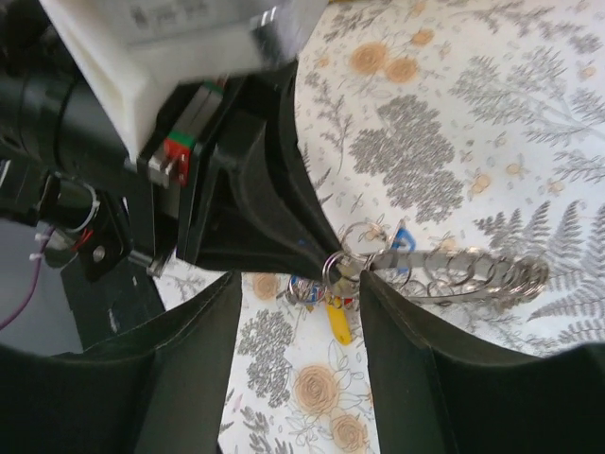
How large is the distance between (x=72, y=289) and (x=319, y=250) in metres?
0.430

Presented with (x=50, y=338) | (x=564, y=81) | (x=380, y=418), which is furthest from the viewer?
(x=50, y=338)

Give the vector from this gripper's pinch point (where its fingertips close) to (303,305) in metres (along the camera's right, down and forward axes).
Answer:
(0.002, 0.049, 0.191)

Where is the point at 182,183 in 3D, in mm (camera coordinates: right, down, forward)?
(-40, -16, 122)

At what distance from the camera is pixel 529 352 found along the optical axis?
0.853 feet

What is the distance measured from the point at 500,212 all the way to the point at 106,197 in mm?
467

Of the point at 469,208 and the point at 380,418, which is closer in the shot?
the point at 380,418

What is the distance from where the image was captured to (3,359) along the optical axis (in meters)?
0.036

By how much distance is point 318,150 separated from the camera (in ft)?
1.246

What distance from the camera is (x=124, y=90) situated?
97 millimetres

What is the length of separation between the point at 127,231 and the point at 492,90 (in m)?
0.433

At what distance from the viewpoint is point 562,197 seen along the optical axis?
0.278 meters

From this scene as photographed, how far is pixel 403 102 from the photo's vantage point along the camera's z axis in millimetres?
355

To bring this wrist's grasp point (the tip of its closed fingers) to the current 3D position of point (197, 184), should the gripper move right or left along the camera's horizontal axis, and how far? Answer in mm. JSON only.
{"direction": "left", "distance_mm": 33}

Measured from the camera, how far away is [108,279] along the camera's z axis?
1.502 ft

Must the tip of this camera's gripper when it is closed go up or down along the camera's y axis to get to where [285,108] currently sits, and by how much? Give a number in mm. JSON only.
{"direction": "up", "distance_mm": 66}

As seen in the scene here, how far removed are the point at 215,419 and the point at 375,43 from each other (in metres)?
0.390

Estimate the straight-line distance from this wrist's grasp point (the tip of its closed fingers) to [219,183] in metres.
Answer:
0.050

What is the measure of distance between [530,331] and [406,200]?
0.139 meters

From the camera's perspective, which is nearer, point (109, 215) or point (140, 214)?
point (140, 214)

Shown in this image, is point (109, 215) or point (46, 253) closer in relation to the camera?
point (109, 215)

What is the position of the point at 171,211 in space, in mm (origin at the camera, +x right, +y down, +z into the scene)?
(-51, -8, 144)

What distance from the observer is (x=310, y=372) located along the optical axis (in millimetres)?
321

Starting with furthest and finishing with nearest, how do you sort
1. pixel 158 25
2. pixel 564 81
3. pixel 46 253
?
pixel 46 253
pixel 564 81
pixel 158 25

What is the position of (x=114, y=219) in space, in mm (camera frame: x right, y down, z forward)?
(-242, -14, 475)

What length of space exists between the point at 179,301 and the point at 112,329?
10.1cm

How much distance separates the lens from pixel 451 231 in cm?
30.4
